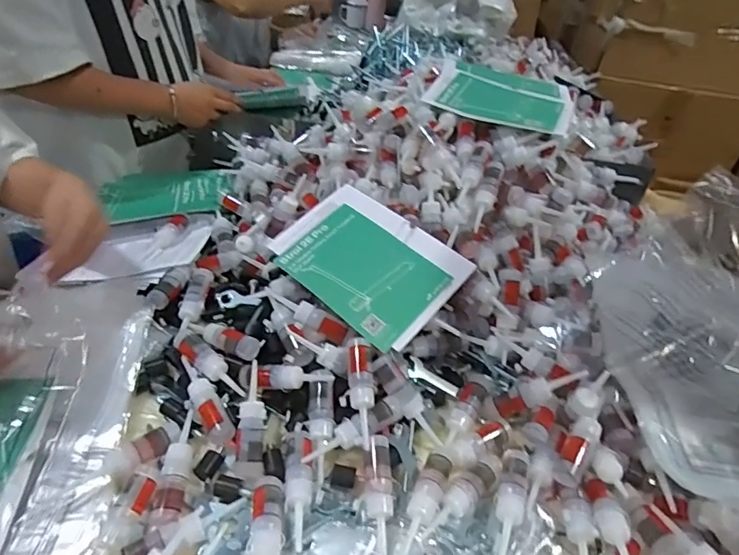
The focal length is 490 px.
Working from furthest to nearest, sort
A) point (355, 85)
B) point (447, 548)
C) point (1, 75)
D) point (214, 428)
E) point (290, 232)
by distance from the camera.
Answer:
1. point (355, 85)
2. point (1, 75)
3. point (290, 232)
4. point (214, 428)
5. point (447, 548)

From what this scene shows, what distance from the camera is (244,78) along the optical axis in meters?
1.033

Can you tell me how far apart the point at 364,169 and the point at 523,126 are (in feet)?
0.768

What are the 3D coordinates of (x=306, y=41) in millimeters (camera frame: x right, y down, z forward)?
(-199, -747, 1537)

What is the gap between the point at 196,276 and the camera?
620mm

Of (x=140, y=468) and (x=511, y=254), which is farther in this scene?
(x=511, y=254)

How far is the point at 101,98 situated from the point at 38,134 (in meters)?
0.121

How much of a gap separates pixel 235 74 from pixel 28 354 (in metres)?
0.727

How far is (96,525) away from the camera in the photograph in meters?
0.422

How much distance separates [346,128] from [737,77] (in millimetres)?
1346

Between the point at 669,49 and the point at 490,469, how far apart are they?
1.453 meters

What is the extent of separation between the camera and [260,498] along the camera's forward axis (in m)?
0.431

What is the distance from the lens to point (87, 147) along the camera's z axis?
33.02 inches

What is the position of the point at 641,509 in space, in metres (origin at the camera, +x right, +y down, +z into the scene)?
(0.251, 0.214, 0.456)

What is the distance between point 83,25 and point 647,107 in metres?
1.450

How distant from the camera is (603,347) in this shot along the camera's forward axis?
562 mm

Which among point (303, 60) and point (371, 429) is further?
point (303, 60)

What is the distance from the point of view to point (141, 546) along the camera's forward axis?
402mm

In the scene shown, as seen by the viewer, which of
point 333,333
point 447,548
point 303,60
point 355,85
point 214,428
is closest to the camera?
point 447,548

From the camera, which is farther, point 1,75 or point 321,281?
point 1,75

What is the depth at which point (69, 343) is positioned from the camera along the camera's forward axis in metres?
0.507

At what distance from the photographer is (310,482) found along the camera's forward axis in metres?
0.456

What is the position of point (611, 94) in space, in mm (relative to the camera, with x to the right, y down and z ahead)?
(724, -549, 1469)
